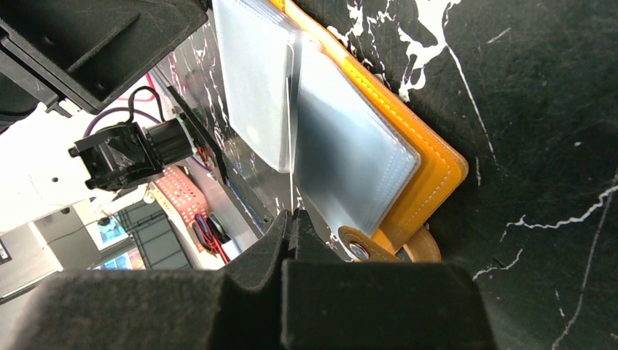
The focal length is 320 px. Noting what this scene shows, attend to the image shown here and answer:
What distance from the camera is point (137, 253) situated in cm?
255.3

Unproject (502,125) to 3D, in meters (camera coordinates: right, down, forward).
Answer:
(0.050, -0.014, 0.081)

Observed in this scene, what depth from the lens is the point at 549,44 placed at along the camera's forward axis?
0.215 ft

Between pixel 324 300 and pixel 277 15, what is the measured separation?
0.130 metres

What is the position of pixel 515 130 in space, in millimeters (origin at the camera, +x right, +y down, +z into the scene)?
(52, -12, 79)

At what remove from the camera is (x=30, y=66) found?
0.544 ft

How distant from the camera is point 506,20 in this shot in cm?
7.0

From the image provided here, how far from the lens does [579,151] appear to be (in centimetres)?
6.9

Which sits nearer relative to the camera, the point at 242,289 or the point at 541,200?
the point at 242,289

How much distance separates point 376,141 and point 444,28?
4.0 cm

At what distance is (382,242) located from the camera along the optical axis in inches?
5.29

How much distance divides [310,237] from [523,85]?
0.071 m

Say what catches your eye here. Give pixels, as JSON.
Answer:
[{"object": "metal snap stud", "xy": [357, 251]}, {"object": "thin pale card", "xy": [292, 184]}]

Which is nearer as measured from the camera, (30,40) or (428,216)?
(428,216)

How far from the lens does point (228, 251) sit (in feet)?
2.418

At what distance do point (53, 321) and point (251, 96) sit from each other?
0.157 meters

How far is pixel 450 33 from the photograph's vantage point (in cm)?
8.2

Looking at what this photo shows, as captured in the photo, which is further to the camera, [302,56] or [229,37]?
[229,37]
